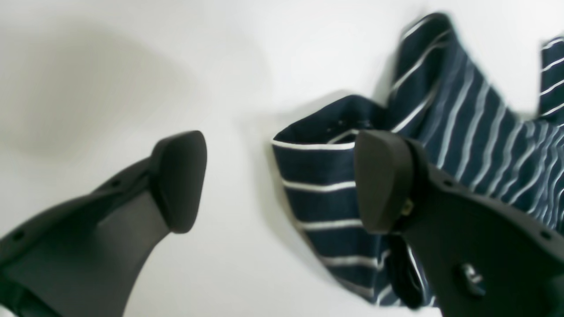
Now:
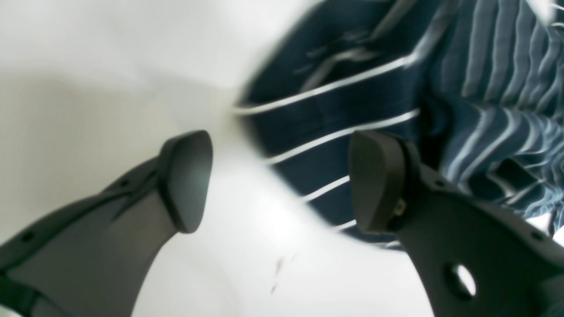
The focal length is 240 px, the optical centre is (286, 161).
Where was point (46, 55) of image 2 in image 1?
[243, 92]
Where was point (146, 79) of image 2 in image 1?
[288, 112]
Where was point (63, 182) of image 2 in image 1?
[232, 171]
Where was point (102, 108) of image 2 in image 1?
[263, 127]
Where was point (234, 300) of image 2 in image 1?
[310, 280]
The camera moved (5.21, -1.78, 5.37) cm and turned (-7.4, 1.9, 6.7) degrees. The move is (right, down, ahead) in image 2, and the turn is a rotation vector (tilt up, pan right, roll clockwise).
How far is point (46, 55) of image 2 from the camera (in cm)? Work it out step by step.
In image 1: (243, 92)
Lens distortion: too large to triangulate
Estimated depth ≈ 8.7 cm
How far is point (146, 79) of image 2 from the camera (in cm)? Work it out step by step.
In image 1: (288, 112)
Lens distortion: small
Without the rotation = (288, 112) rotated by (7.4, -1.9, -6.7) degrees = (272, 79)
Disparity in x = 272 − 146 = 126 px
Pixels from centre = 272 − 286 = -14 px
Depth = (focal length × move right − pixels from centre × move ahead) ÷ disparity = (240 × 5.21 − (-14) × 5.37) ÷ 126 = (1250.4 − (-75.18)) ÷ 126 = 1325.58 ÷ 126 = 10.5 cm
